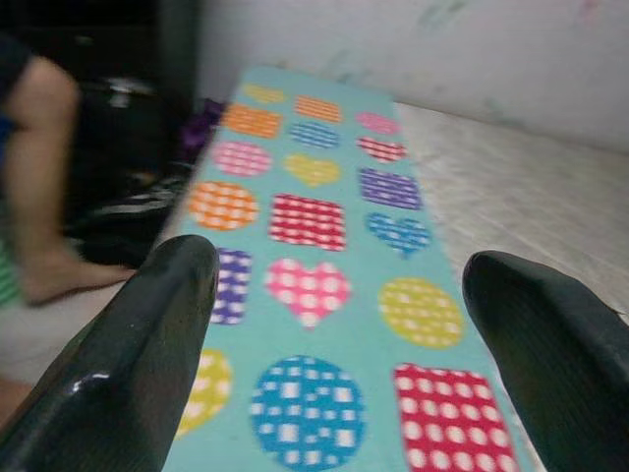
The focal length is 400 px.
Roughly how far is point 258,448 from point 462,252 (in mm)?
515

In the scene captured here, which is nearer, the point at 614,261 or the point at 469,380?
the point at 469,380

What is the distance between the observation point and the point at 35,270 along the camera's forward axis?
85.8 centimetres

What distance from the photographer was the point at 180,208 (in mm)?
666

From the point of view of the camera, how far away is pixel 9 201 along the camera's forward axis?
0.819m

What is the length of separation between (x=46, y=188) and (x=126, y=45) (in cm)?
35.5

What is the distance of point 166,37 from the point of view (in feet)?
2.956

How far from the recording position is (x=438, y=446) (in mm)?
446

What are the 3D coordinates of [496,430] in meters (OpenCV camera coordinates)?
(0.214, 0.235, 0.480)

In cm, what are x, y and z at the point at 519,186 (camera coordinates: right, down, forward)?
(51.8, -12.7, 103.2)

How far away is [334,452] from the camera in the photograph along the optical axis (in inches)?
16.34

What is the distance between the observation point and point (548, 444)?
0.070 meters

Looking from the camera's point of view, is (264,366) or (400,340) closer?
(264,366)

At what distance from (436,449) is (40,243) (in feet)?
2.816

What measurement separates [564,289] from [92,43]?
41.42 inches

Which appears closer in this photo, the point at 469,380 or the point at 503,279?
the point at 503,279

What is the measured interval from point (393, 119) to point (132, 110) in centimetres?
70.1

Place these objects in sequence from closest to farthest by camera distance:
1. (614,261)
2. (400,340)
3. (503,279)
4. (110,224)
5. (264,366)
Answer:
(503,279), (264,366), (400,340), (614,261), (110,224)

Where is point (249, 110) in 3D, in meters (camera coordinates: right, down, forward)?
(-0.170, -0.304, 0.975)

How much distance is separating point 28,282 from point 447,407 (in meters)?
0.879

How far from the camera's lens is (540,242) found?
836mm

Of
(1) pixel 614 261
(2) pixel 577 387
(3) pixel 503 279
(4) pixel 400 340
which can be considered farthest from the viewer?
(1) pixel 614 261

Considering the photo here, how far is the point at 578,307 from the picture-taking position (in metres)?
0.068
